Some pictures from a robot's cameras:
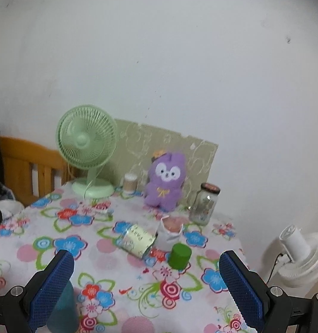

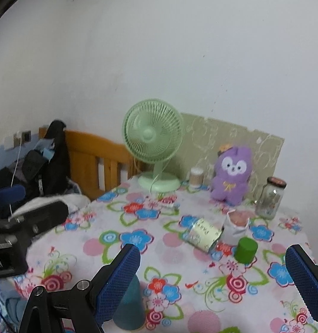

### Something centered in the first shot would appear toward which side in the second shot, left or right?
right

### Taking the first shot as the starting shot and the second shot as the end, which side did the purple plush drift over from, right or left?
left

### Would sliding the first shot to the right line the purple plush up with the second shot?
yes

